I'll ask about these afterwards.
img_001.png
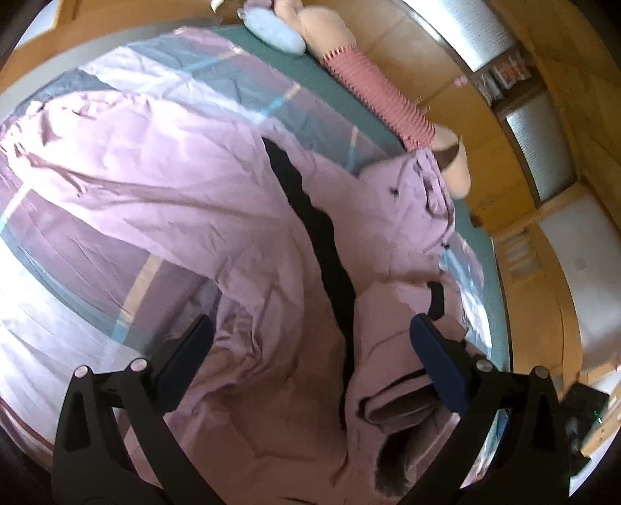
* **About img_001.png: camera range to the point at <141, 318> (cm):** 16.9
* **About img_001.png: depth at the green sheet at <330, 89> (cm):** 68.3
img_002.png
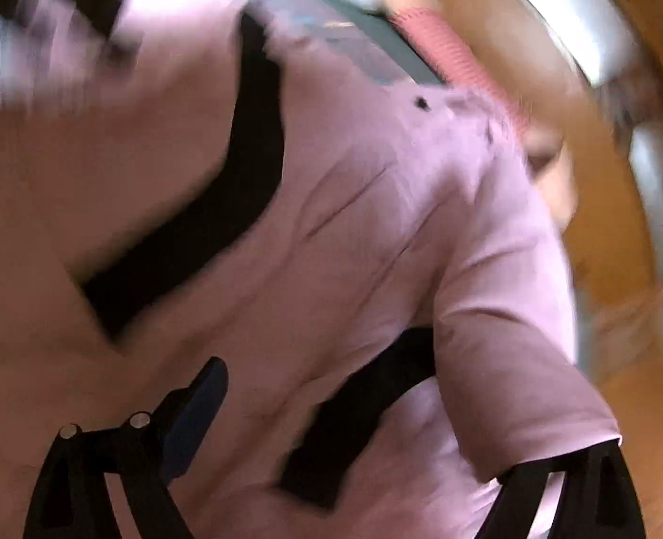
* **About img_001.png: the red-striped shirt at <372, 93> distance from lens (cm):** 73.6
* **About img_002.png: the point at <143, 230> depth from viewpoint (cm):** 13.5
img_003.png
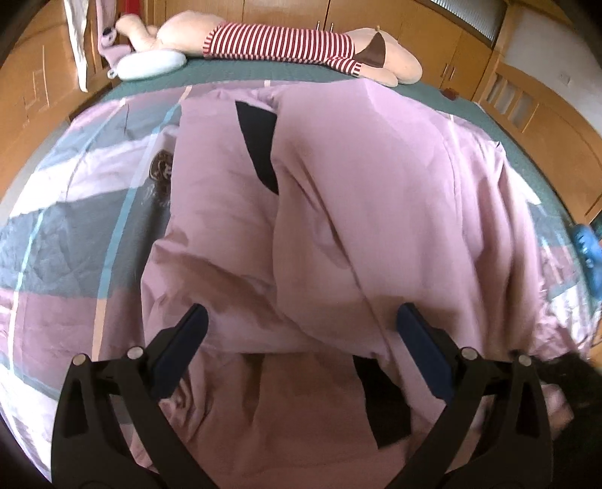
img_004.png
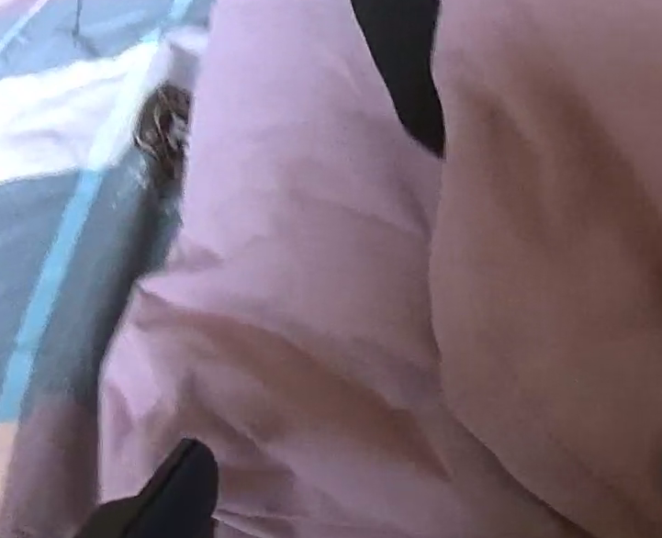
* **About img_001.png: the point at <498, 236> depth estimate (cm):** 133.8
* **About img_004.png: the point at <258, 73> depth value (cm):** 20.3
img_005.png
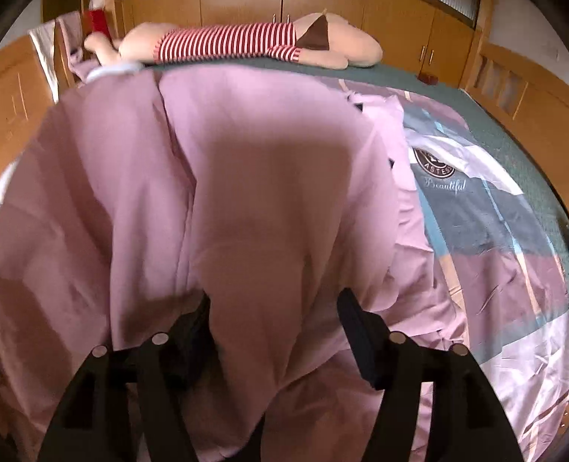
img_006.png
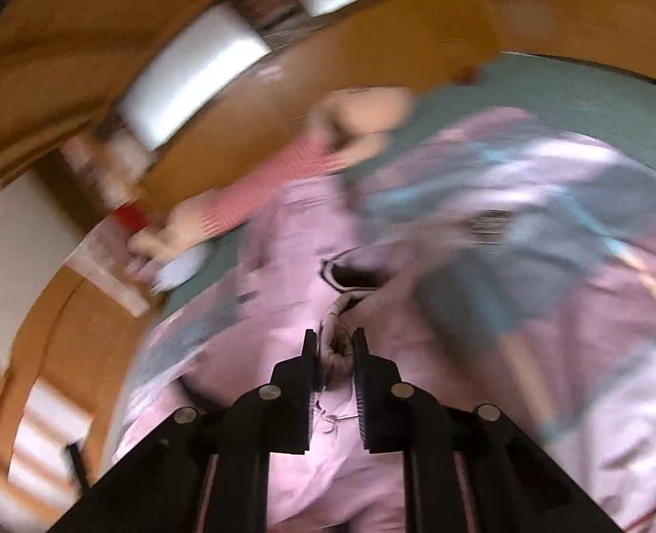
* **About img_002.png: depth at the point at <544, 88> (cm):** 71.9
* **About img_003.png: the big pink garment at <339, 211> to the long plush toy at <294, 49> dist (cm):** 82.1
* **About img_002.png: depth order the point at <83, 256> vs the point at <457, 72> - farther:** point at <457, 72>
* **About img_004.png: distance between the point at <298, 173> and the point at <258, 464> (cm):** 8.6
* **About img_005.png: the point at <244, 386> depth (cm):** 7.9
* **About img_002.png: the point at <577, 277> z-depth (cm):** 101.0
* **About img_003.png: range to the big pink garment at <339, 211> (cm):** 11.8
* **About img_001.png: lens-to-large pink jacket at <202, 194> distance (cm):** 22.6
